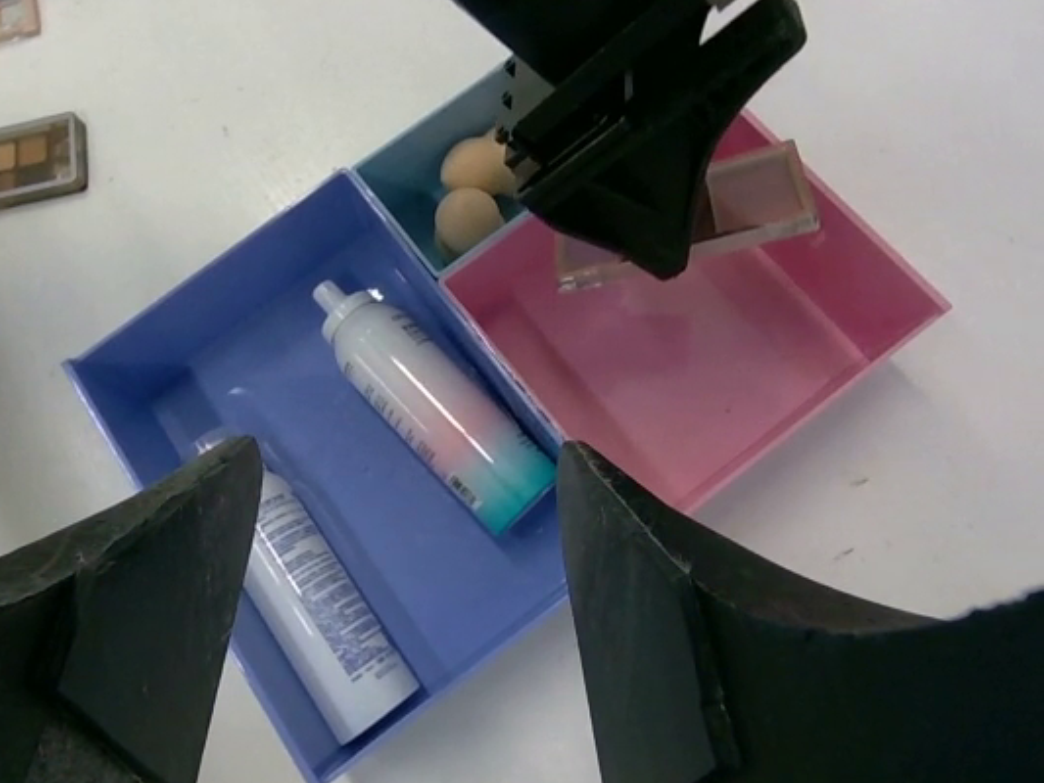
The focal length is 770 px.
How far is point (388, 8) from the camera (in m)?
0.486
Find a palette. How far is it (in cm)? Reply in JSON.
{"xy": [760, 194], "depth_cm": 30.5}
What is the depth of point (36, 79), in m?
0.502
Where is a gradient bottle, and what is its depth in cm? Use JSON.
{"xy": [427, 406], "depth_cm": 36.7}
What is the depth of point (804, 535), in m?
0.376
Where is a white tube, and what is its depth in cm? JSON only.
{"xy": [322, 611], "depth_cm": 34.8}
